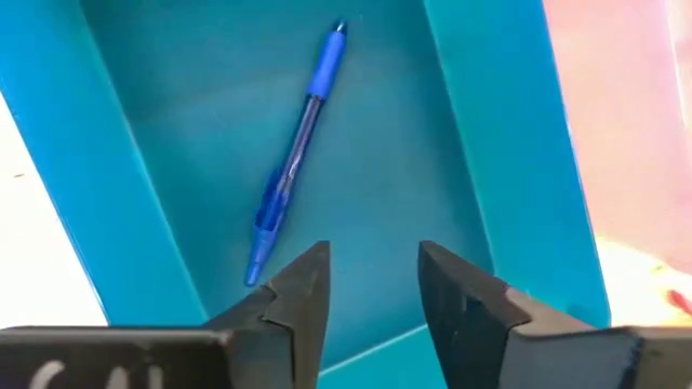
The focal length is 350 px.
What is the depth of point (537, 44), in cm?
14.3
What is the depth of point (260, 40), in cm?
17.6
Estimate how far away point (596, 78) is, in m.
0.228
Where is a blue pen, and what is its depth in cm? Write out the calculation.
Pixel: (294, 162)
Edge pixels: (246, 284), (340, 21)
Size in pixels = √((340 - 246)² + (284 - 21)²) = 279 px
Actual size ≈ 14.6 cm
Depth = focal length × actual size / size in pixels = 350 × 14.6 / 279 = 18.3 cm
